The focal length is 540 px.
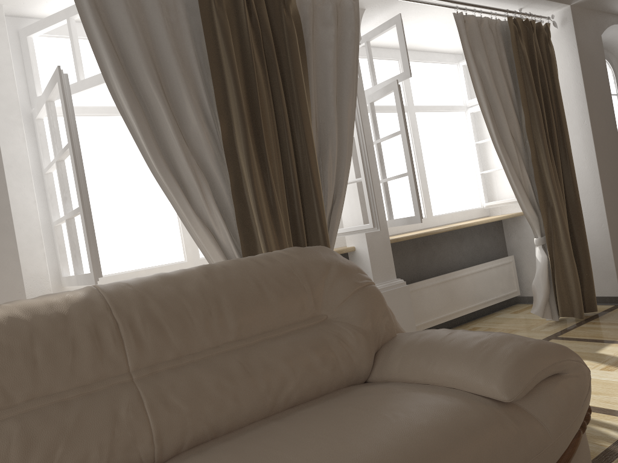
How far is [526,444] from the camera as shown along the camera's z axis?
1.25 metres

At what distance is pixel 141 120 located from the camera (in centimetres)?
222

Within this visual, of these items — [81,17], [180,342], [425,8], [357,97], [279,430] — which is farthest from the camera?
[425,8]

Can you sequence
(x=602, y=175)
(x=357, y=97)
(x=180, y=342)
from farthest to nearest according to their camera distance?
(x=602, y=175)
(x=357, y=97)
(x=180, y=342)

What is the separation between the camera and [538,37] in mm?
3988

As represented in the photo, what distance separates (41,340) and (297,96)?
1.70m

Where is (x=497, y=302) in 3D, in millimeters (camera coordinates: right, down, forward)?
(1569, 595, 4452)

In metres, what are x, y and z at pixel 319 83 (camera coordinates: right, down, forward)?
(0.06, -0.79, 2.84)

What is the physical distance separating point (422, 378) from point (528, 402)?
291 millimetres

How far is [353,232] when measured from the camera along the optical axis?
3.28 m

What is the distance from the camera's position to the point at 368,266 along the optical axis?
337 centimetres

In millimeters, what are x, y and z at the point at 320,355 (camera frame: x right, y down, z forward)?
(33, 367, 1575)

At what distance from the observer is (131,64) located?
7.42ft

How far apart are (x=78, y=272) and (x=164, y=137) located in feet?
2.50

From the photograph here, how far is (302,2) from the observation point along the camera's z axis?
9.16 ft

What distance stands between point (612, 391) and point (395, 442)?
176 centimetres

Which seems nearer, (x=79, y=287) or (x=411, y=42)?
(x=79, y=287)

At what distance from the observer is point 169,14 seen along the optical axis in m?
2.36

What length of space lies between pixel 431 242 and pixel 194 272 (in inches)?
114

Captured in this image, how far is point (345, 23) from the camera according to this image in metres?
2.97

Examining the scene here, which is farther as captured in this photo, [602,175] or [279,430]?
[602,175]

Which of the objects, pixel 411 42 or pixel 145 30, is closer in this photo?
pixel 145 30

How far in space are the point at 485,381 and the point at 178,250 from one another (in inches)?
88.3
